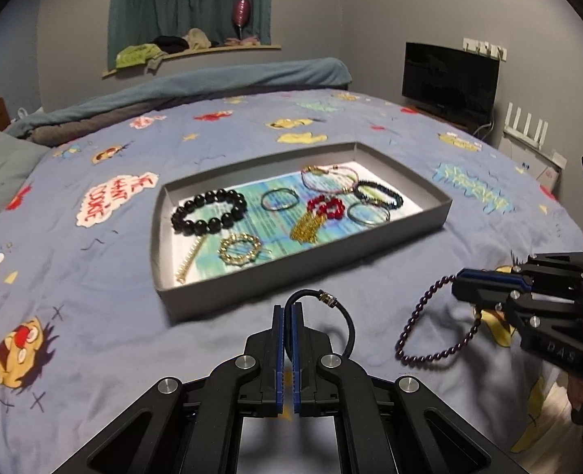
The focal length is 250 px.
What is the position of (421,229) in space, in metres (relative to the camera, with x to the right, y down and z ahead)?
(0.132, -0.009, 0.230)

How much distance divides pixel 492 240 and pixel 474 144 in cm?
52.2

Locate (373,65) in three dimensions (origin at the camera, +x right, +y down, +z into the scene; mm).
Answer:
(721, -1518, 1748)

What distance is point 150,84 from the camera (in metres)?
0.853

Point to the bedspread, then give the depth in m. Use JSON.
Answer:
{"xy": [86, 316], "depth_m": 0.163}

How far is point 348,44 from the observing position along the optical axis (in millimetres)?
1929

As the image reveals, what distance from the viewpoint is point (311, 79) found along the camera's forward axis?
109.0cm

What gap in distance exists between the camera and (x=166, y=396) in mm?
57

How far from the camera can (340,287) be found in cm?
19.3

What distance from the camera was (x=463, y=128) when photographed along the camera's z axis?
1.132 meters

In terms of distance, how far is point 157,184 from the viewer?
1.149 feet

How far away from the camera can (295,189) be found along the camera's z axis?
31.9 centimetres

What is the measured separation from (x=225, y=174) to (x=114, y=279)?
191 mm

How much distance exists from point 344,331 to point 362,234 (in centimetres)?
7.7

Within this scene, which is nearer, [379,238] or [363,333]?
[363,333]

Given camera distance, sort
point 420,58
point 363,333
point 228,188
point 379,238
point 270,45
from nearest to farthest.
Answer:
point 363,333
point 379,238
point 228,188
point 420,58
point 270,45

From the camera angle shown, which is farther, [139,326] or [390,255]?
[390,255]

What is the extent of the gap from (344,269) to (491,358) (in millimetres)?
153
